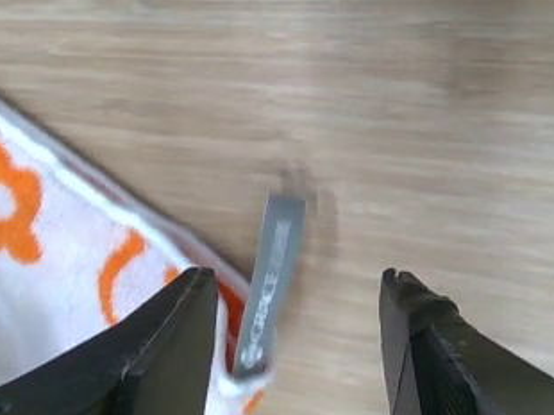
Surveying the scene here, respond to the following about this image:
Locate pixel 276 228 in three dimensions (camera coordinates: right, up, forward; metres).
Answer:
(0.000, -0.007, 0.224)

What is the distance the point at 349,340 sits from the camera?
24.3 centimetres

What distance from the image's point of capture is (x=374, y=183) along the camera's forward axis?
204mm

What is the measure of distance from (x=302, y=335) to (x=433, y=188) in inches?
3.25

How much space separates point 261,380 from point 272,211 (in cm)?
6.9

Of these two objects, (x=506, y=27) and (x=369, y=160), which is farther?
(x=369, y=160)

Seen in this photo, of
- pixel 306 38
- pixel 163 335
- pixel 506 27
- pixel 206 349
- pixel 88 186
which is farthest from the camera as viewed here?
pixel 88 186

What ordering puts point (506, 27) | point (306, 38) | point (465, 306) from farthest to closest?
point (465, 306) > point (306, 38) > point (506, 27)

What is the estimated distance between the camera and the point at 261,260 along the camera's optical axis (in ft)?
0.76

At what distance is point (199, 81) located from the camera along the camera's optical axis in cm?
21.0

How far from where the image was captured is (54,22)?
8.68 inches

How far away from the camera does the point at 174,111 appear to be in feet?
0.72

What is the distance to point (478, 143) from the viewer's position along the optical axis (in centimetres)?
18.3

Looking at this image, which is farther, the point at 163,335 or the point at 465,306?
the point at 465,306

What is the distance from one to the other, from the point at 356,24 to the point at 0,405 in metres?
0.13

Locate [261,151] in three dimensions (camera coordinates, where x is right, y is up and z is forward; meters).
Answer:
(-0.004, 0.017, 0.214)

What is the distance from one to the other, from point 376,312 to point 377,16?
0.10 meters

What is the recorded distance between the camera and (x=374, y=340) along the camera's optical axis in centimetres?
23.8

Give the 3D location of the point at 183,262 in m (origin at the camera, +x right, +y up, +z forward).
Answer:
(-0.031, -0.018, 0.237)

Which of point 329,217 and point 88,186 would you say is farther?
point 88,186

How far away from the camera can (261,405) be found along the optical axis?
0.928ft

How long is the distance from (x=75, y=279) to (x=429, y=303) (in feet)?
0.57
